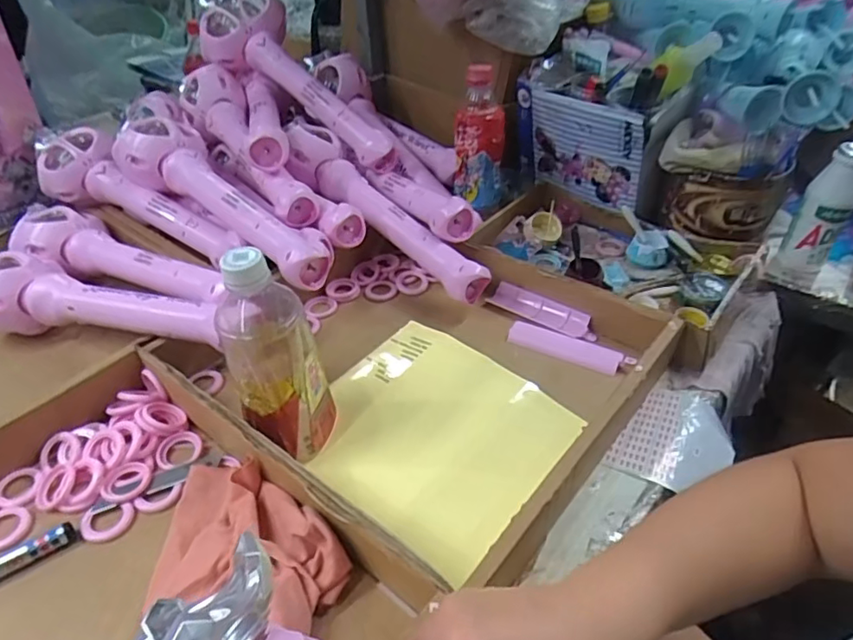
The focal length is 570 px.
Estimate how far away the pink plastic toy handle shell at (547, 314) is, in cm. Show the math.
Edge pixels: (489, 297), (595, 338)
Actual size ≈ 12.4 cm
Size in the image = √((595 - 489)² + (338 - 297)²) = 114 px
Distance from the camera = focal length · actual size / size in the image = 570 · 12.4 / 114 = 62.0 cm
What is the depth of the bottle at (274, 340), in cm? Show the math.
Edge pixels: (240, 246), (308, 461)
Actual size ≈ 17.4 cm
Size in the image = √((308 - 240)² + (461 - 246)²) = 225 px
Distance from the camera = focal length · actual size / size in the image = 570 · 17.4 / 225 = 44.1 cm
